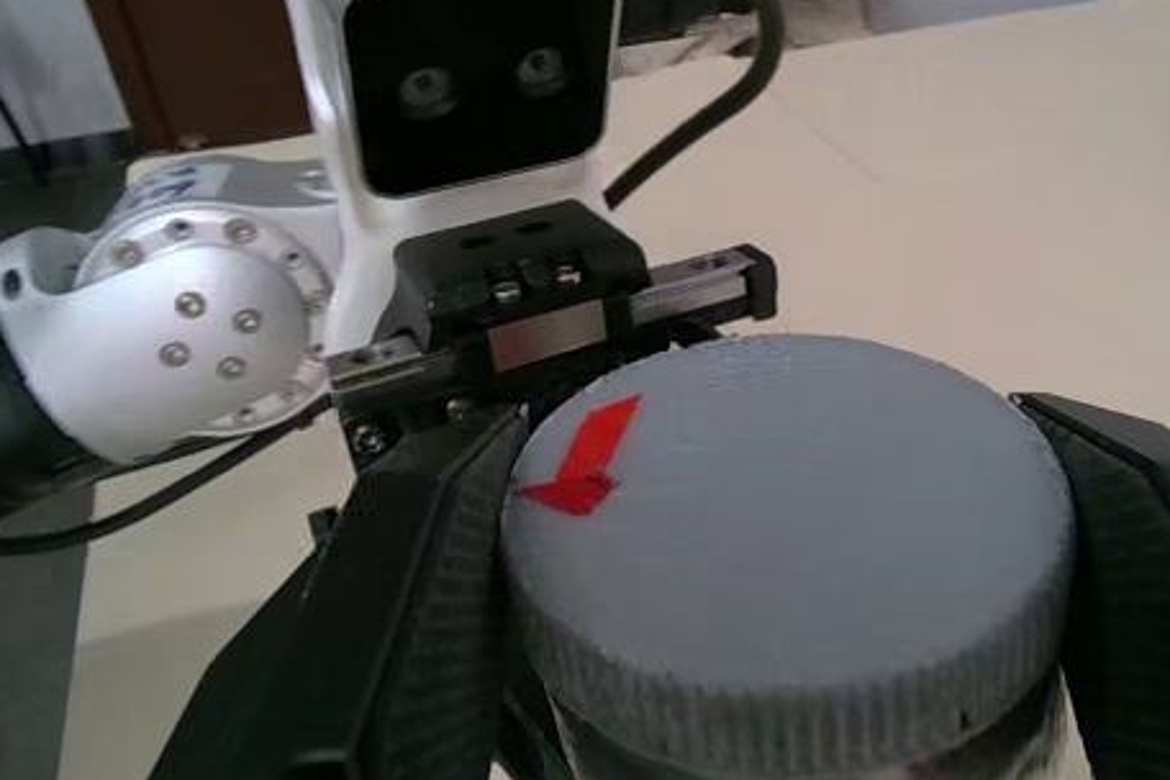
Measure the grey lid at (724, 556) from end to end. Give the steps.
True span ~ 4.4 cm
Edge pixels: (506, 556), (1071, 556)
Apparent span = 1071 - 506 = 565 px
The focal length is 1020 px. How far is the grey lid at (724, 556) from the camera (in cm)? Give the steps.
Distance = focal length * true span / apparent span = 1020 * 4.4 / 565 = 7.9 cm
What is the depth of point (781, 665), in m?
0.069
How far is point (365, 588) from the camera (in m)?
0.066
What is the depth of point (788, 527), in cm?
8.0
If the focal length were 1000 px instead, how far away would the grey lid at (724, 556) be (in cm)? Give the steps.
Distance = focal length * true span / apparent span = 1000 * 4.4 / 565 = 7.8 cm
